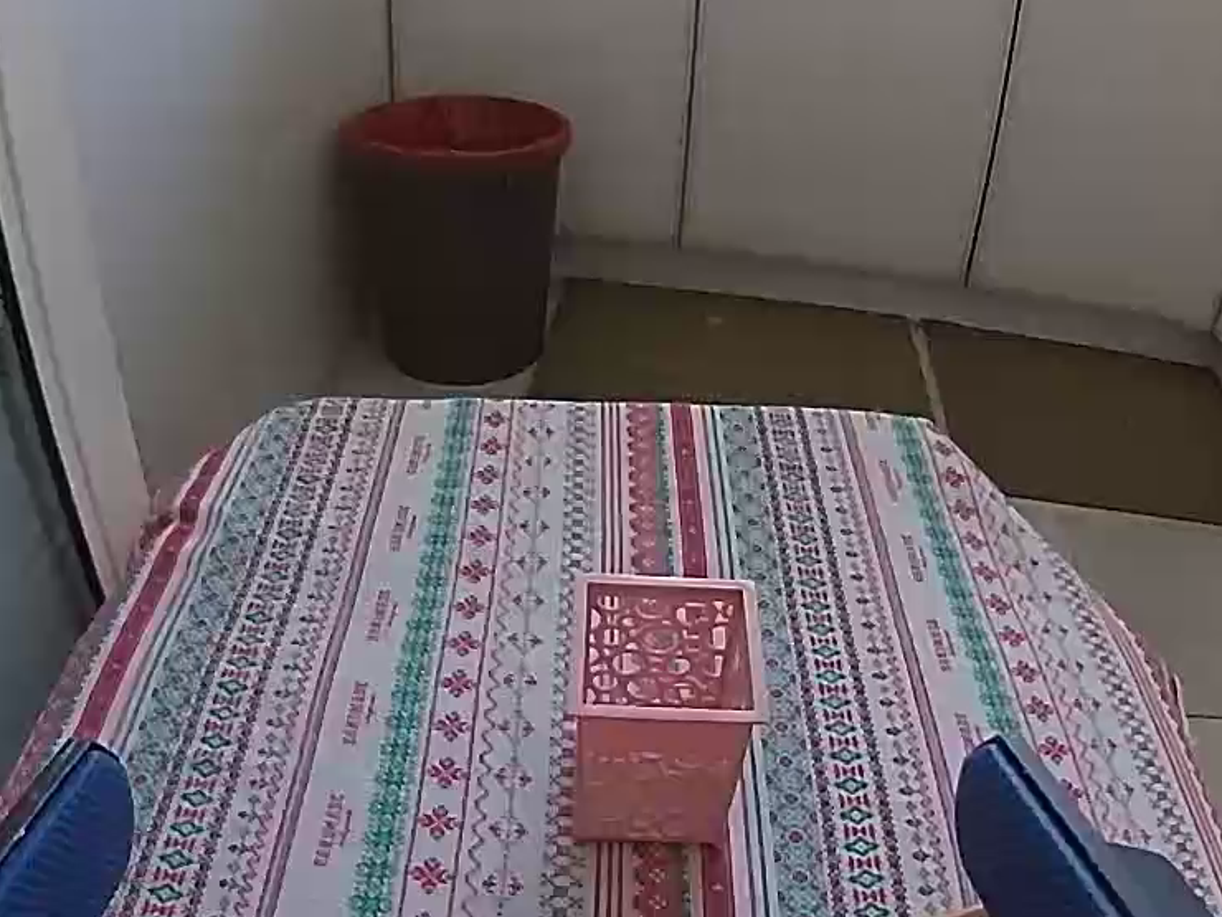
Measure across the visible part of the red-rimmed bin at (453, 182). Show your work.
Real size: about 22.5 cm
Edges: (360, 240), (552, 240)
Size in the image = 552 - 360 = 192 px
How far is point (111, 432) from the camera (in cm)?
58.1
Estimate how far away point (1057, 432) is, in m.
1.194
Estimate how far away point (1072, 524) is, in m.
1.044
